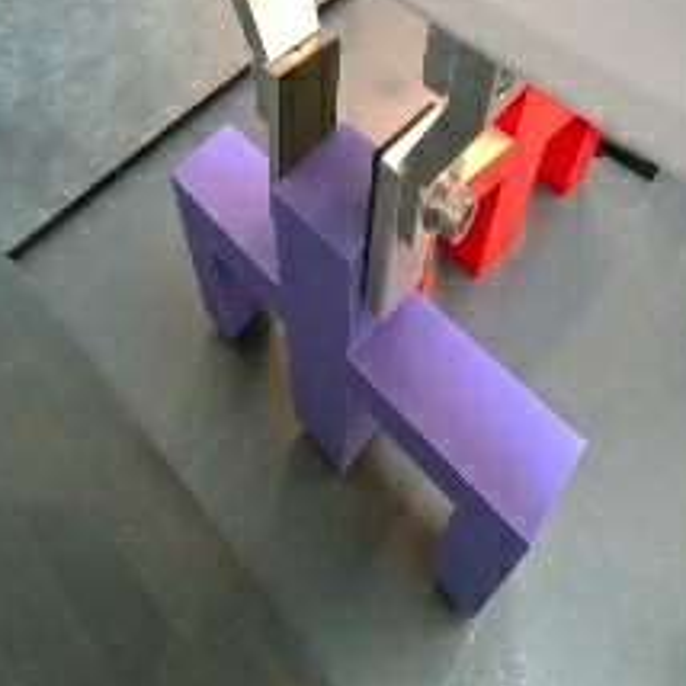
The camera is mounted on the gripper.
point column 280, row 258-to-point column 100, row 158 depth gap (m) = 0.11
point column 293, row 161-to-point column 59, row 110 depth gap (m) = 0.11
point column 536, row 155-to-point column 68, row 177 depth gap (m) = 0.04
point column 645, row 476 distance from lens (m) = 0.22
